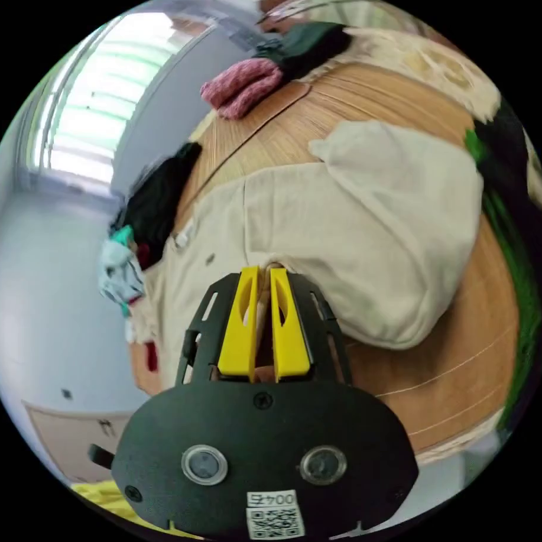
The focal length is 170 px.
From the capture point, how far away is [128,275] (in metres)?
0.62

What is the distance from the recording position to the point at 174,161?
63.5 centimetres

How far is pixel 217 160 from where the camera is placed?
514 mm

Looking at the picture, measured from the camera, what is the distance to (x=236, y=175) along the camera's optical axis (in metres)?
0.40

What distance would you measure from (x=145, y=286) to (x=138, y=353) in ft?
2.27

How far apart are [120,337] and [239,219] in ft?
7.85

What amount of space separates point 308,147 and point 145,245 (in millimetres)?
765

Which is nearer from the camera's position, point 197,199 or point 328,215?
point 328,215

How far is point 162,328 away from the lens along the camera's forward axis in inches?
20.50

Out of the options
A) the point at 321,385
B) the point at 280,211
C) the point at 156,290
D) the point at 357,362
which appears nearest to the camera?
the point at 321,385

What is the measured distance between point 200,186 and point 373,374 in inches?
28.64

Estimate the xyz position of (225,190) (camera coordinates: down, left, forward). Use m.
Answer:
(-0.203, 0.112, 0.376)

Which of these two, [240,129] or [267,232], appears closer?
[267,232]

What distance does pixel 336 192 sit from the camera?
0.22 meters

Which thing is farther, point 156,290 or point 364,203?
point 156,290

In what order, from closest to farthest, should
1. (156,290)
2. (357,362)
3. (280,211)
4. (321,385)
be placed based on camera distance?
(321,385) < (357,362) < (280,211) < (156,290)

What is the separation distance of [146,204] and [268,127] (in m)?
0.67

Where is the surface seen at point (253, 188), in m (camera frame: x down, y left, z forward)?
(-0.167, 0.034, 0.312)

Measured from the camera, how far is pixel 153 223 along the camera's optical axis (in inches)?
25.39

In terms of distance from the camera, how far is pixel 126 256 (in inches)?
22.84

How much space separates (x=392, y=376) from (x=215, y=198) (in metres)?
0.50

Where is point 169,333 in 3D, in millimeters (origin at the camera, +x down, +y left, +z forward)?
(213, 350, 479)

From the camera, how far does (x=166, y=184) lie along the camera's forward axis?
2.092 feet
